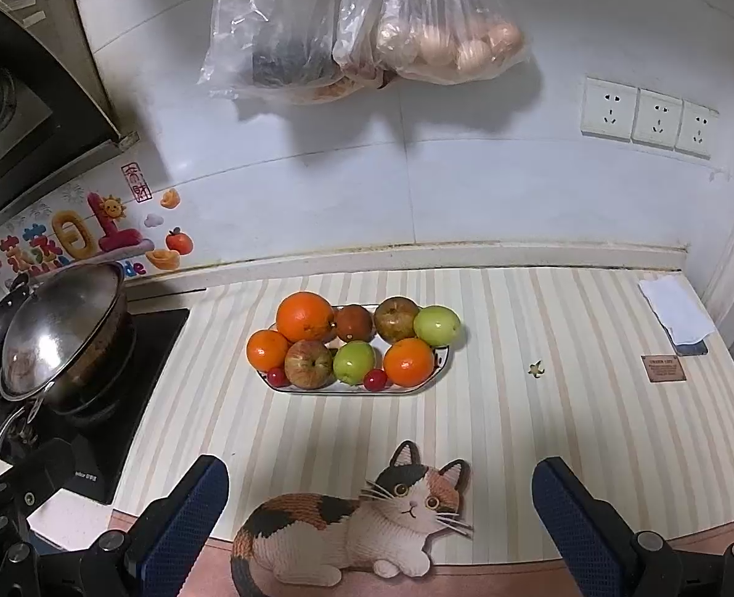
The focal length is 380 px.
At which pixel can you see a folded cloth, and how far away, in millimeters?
(676, 309), 483 millimeters

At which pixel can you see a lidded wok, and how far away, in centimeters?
[61, 334], 45.1 centimeters

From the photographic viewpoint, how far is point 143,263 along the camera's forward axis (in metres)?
0.724

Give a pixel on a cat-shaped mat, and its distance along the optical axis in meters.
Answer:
[356,525], 0.368 meters

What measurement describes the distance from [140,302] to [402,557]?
2.463 feet

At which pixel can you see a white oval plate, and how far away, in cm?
(441, 364), 48.0 cm

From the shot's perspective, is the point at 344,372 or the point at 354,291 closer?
the point at 344,372

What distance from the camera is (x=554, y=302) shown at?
563mm

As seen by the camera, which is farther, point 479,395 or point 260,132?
point 260,132

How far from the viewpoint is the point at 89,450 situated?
48.1 cm

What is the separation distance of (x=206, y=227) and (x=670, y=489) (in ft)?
2.735

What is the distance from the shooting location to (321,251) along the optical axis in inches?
26.78

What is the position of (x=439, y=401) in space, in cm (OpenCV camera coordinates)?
(9.3, 13.0, 47.1)

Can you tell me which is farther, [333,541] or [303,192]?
[303,192]

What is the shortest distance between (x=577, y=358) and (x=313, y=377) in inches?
14.42

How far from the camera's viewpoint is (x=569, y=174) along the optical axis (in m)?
0.517

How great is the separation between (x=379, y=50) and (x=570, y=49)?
0.268 meters

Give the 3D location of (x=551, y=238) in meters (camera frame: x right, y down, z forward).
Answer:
(0.319, -0.113, 0.605)

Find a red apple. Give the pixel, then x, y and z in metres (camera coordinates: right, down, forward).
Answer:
(307, 362), at (-0.075, 0.080, 0.472)

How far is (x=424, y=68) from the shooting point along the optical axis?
37.9 centimetres

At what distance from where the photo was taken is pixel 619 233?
1.869ft

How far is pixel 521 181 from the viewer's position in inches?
21.36
